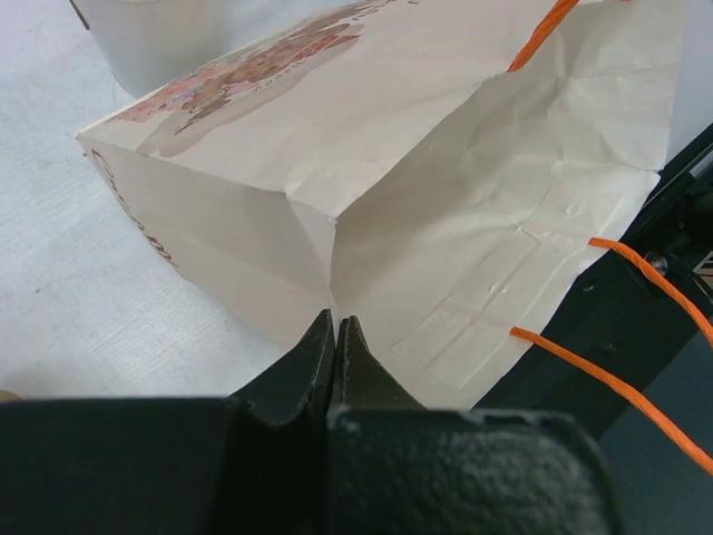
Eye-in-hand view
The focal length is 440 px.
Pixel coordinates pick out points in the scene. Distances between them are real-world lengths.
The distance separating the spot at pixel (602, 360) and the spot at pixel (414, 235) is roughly 27 centimetres.
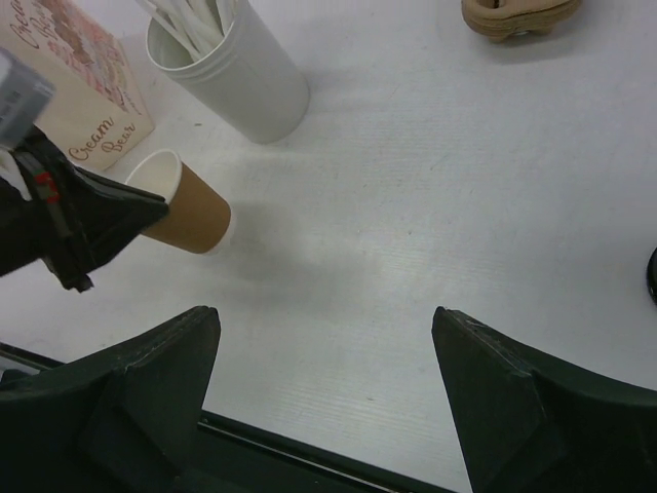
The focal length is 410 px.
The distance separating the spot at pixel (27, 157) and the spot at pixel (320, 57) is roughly 35 centimetres.
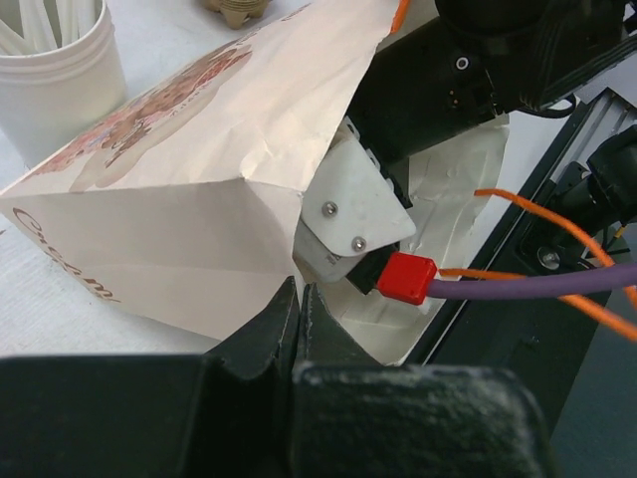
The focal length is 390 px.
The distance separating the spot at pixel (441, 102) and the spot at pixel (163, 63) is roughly 38 centimetres.
